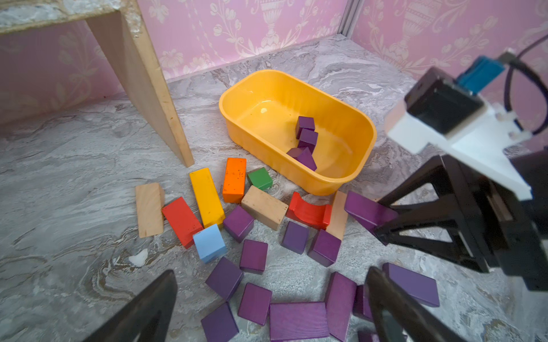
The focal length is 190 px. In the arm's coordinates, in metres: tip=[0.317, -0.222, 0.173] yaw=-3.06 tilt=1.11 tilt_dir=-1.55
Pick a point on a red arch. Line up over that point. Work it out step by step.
Red arch: at (308, 210)
Where the gripper would land: (257, 298)
Offset right in the image ≈ 0.072 m
Offset up in the image ≈ 0.104 m
Image right, in the arm's axes = (cos(yaw), sin(yaw)) = (cos(-3.06), sin(-3.06)) = (-0.997, -0.082)
Image up, in the arm's axes = (-sin(yaw), cos(yaw)) = (0.082, -0.997)
Move = offset right × image right + offset up × image up = 0.072 × (-0.997, -0.082) + 0.104 × (0.082, -0.997) = (-0.063, -0.110) m
Goal = tip + move = (0.317, -0.222) + (-0.063, -0.110) = (0.254, -0.332) m
Distance to move = √((-0.063)² + (-0.110)²) = 0.127 m
Already lined up (within 0.02 m)? 0.127 ≥ 0.02, so no
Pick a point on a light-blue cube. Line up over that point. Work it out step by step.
Light-blue cube: at (208, 242)
Where the gripper would land: (257, 298)
Offset right in the image ≈ -0.060 m
Offset up in the image ≈ 0.053 m
Image right, in the arm's axes = (cos(yaw), sin(yaw)) = (cos(-3.06), sin(-3.06)) = (-0.997, -0.082)
Image up, in the arm's axes = (-sin(yaw), cos(yaw)) = (0.082, -0.997)
Move = offset right × image right + offset up × image up = -0.060 × (-0.997, -0.082) + 0.053 × (0.082, -0.997) = (0.064, -0.048) m
Goal = tip + move = (0.317, -0.222) + (0.064, -0.048) = (0.381, -0.270) m
Distance to move = √(0.064² + (-0.048)²) = 0.080 m
Already lined up (within 0.02 m)? 0.080 ≥ 0.02, so no
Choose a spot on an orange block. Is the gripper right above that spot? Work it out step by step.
Orange block: at (234, 183)
Where the gripper would land: (257, 298)
Offset right in the image ≈ -0.038 m
Offset up in the image ≈ 0.129 m
Image right, in the arm's axes = (cos(yaw), sin(yaw)) = (cos(-3.06), sin(-3.06)) = (-0.997, -0.082)
Image up, in the arm's axes = (-sin(yaw), cos(yaw)) = (0.082, -0.997)
Move = offset right × image right + offset up × image up = -0.038 × (-0.997, -0.082) + 0.129 × (0.082, -0.997) = (0.048, -0.125) m
Goal = tip + move = (0.317, -0.222) + (0.048, -0.125) = (0.365, -0.347) m
Distance to move = √(0.048² + (-0.125)²) = 0.134 m
Lined up (within 0.02 m)? 0.134 ≥ 0.02, so no
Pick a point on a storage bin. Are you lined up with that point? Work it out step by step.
Storage bin: at (237, 98)
Where the gripper would land: (257, 298)
Offset right in the image ≈ -0.049 m
Offset up in the image ≈ 0.286 m
Image right, in the arm's axes = (cos(yaw), sin(yaw)) = (cos(-3.06), sin(-3.06)) = (-0.997, -0.082)
Image up, in the arm's axes = (-sin(yaw), cos(yaw)) = (0.082, -0.997)
Move = offset right × image right + offset up × image up = -0.049 × (-0.997, -0.082) + 0.286 × (0.082, -0.997) = (0.072, -0.281) m
Goal = tip + move = (0.317, -0.222) + (0.072, -0.281) = (0.389, -0.503) m
Distance to move = √(0.072² + (-0.281)²) = 0.290 m
Lined up (within 0.02 m)? 0.290 ≥ 0.02, so no
